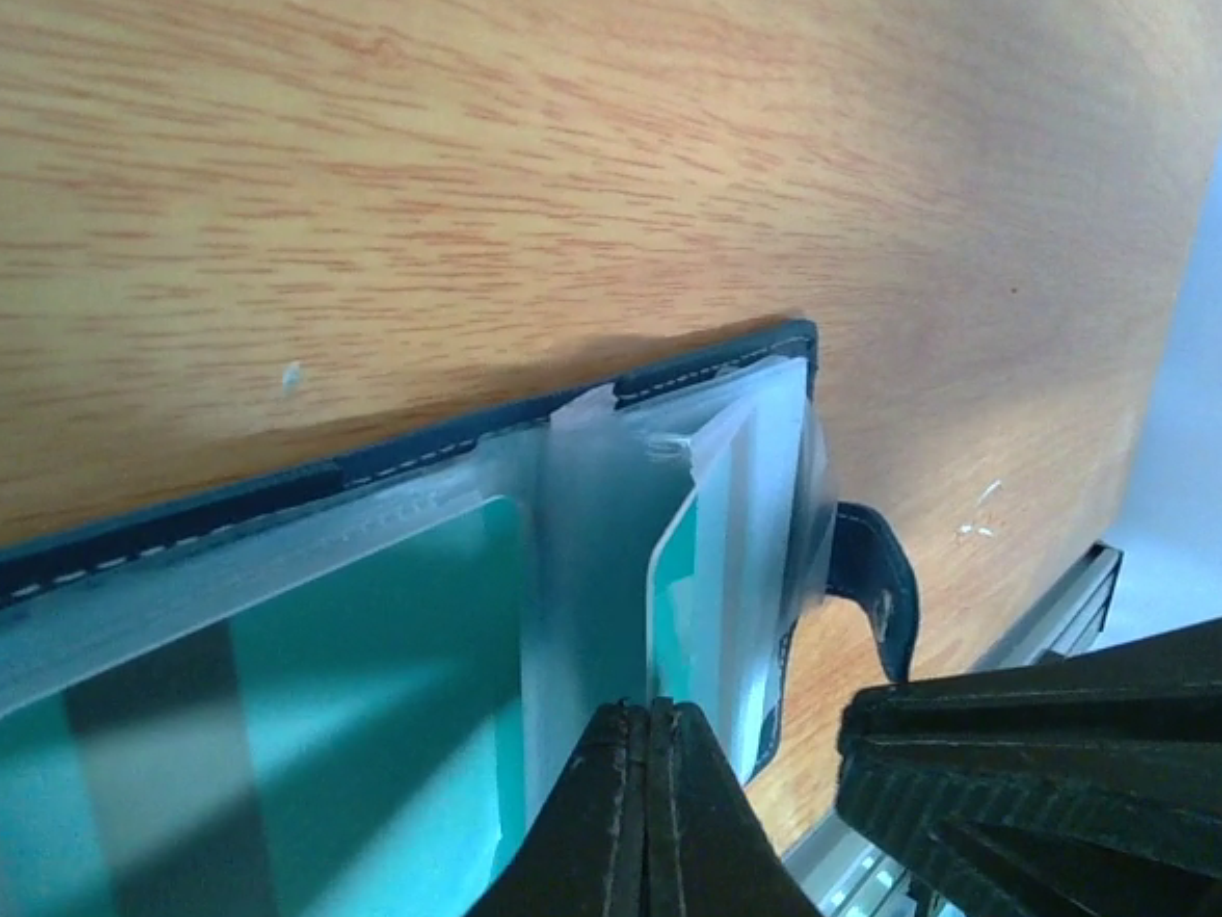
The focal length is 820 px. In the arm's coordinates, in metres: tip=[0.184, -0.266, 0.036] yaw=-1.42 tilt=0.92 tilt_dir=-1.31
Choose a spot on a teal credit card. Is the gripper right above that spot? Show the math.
Teal credit card: pixel (285, 787)
Going straight down, the gripper lands at: (532, 686)
Gap right in the image ≈ -0.033 m
Gap up in the image ≈ 0.007 m, after correcting for the viewing angle (in raw pixels, the point is below the landing spot)
Image right, in the arm's axes = (cos(yaw), sin(yaw)) = (cos(-1.42), sin(-1.42)) = (0.150, -0.989)
Image up, in the arm's axes = (-sin(yaw), cos(yaw)) = (0.989, 0.150)
Move = gap right · image right + gap up · image up = -0.033 · (0.150, -0.989) + 0.007 · (0.989, 0.150) = (0.002, 0.034) m
Target = tip + move = (0.184, -0.266) + (0.002, 0.034) = (0.186, -0.232) m
Length of the move = √(0.002² + 0.034²) = 0.034 m
Lined up (within 0.02 m)? 0.034 ≥ 0.02, so no
